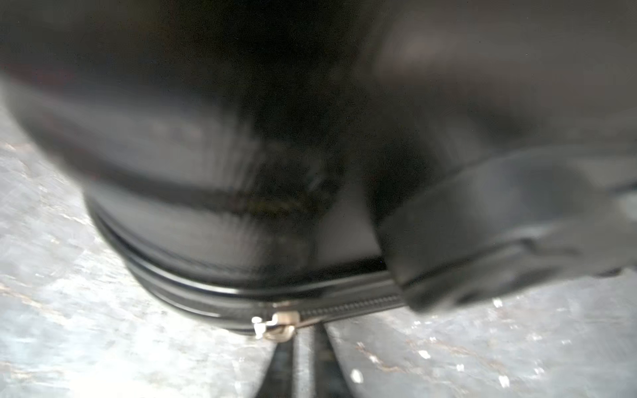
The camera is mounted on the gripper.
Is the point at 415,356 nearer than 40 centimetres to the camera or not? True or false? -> True
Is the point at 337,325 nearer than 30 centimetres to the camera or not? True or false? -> True
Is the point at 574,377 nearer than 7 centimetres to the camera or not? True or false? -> False
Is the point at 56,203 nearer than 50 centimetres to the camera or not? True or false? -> True
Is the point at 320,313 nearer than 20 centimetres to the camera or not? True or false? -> True
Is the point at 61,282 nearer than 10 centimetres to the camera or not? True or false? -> False
